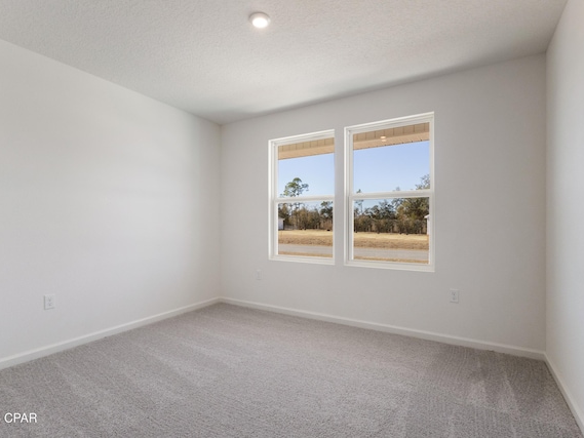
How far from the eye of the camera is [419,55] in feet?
8.50

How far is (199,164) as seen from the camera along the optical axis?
4.15 meters

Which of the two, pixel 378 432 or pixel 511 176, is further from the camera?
pixel 511 176

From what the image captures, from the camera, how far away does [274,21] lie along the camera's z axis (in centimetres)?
215

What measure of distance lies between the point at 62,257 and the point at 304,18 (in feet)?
9.24

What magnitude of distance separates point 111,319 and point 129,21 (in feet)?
8.81

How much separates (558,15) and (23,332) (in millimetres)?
4623

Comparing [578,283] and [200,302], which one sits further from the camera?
[200,302]

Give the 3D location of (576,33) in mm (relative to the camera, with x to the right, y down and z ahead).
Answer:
(1701, -1112, 1843)

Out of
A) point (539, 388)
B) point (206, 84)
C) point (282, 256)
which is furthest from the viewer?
point (282, 256)

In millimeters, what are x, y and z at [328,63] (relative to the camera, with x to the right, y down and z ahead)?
(327, -1381, 2721)

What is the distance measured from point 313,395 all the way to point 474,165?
236 cm

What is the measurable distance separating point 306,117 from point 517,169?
2.24m

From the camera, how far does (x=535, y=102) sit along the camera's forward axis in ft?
8.37

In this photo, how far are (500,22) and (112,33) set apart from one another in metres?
2.80

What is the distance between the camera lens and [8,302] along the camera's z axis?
2412 mm

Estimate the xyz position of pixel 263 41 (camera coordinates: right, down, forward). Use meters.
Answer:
(-0.22, -1.39, 2.40)

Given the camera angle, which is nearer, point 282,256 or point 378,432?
point 378,432

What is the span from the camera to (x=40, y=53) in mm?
2582

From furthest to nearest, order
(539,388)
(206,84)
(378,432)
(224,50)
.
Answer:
(206,84) → (224,50) → (539,388) → (378,432)

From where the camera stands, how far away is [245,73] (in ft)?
9.56

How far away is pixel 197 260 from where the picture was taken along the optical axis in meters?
4.10

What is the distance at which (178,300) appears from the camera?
3824mm
